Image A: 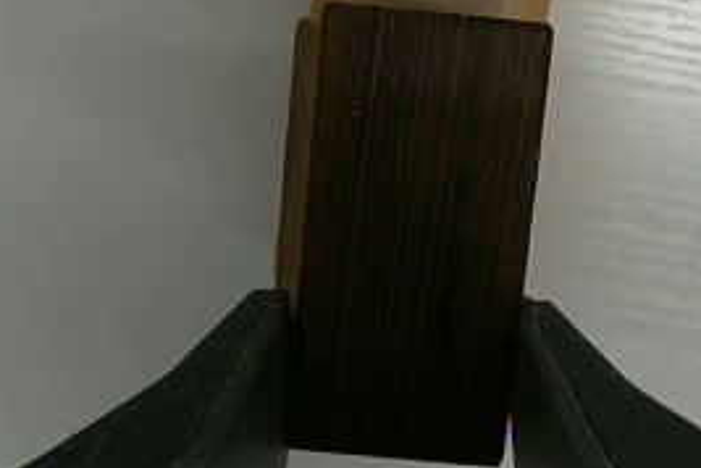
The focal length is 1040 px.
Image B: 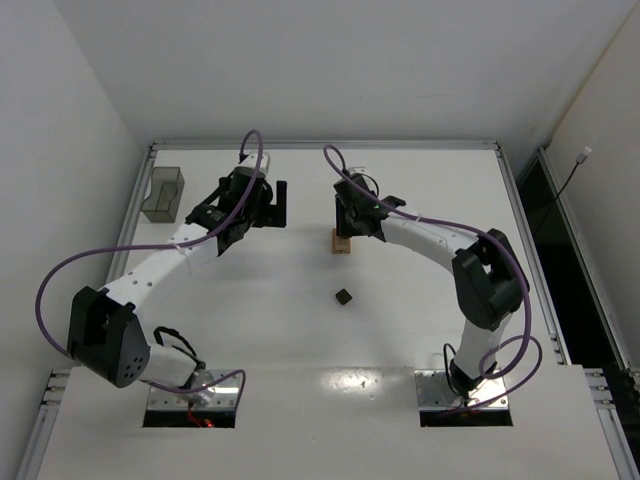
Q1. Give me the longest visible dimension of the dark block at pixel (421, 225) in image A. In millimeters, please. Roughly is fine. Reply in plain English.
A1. I'd guess 59 mm.

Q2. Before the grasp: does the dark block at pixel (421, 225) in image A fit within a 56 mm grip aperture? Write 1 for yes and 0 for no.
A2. 1

